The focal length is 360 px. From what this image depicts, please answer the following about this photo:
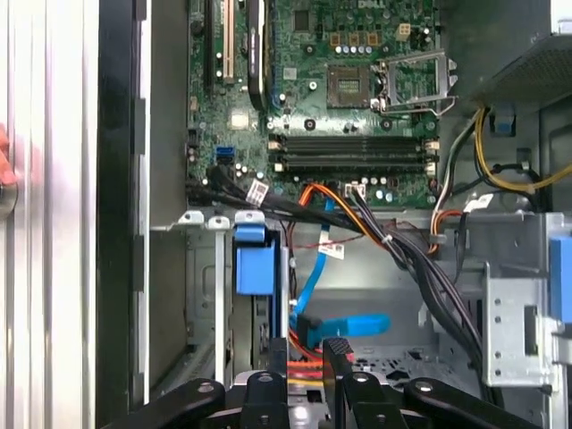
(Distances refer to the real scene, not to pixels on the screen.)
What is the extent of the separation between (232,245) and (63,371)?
0.973 feet

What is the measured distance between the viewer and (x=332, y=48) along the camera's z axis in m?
0.352

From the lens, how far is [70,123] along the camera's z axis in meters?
0.373

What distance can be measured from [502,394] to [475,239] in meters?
0.109

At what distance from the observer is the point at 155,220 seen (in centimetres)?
24.1

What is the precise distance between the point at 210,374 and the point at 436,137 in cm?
29.5

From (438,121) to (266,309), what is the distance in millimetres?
270

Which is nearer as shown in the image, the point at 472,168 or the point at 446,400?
the point at 446,400

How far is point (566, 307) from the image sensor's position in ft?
0.628

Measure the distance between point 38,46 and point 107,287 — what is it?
331 millimetres

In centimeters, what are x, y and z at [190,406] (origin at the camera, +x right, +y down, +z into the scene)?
(-2.6, 5.3, 9.8)

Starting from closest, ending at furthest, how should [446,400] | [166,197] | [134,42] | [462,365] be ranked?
[446,400] → [134,42] → [166,197] → [462,365]

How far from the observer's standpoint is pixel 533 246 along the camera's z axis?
0.696 feet

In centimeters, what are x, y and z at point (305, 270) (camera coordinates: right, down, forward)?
(2.2, 5.3, 36.3)

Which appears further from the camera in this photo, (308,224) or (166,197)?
(308,224)

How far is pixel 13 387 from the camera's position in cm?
37.0

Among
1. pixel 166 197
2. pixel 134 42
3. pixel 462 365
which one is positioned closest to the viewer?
pixel 134 42

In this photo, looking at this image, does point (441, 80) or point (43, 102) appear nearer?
point (441, 80)

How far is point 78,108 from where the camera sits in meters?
0.373

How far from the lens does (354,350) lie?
14.16 inches

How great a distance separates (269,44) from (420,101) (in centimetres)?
14.8

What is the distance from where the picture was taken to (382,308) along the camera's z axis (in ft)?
1.190

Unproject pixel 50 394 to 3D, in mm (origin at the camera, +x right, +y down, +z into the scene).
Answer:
(-246, 186, 370)
